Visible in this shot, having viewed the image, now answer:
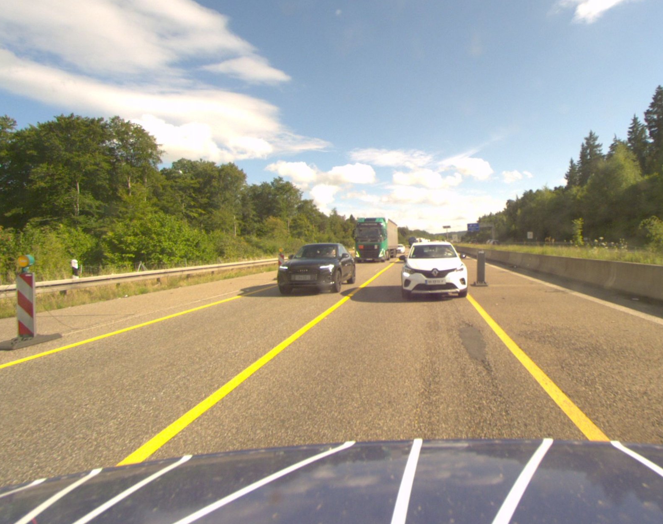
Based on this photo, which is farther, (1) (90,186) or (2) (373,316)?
(1) (90,186)

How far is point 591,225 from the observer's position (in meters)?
57.8

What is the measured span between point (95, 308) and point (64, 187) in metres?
63.2

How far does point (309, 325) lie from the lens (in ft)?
27.6

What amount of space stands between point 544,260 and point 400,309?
1046 cm

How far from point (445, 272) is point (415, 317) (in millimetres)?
2077

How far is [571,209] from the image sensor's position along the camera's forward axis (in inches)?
2348

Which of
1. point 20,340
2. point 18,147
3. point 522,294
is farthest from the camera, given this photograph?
point 18,147

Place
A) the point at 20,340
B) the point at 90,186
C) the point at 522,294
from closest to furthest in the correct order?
the point at 20,340 < the point at 522,294 < the point at 90,186

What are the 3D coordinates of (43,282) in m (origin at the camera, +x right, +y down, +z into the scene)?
(-13.77, 0.94, 23.14)

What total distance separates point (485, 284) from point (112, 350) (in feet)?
34.3

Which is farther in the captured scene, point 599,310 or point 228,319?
point 228,319

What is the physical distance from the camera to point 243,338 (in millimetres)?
7695

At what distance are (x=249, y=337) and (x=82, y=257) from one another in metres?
27.0

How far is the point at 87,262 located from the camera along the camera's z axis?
3119 cm

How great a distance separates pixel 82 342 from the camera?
8.31 metres

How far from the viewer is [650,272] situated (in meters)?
7.94

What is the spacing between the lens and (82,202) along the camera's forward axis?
67.6 meters

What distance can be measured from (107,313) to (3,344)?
10.5 feet

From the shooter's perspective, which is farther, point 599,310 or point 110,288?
point 110,288

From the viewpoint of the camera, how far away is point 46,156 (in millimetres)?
68812

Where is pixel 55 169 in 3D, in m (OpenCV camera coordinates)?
(-38.42, -13.60, 66.32)

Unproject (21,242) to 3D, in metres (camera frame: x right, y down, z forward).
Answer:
(-17.23, -1.20, 27.12)
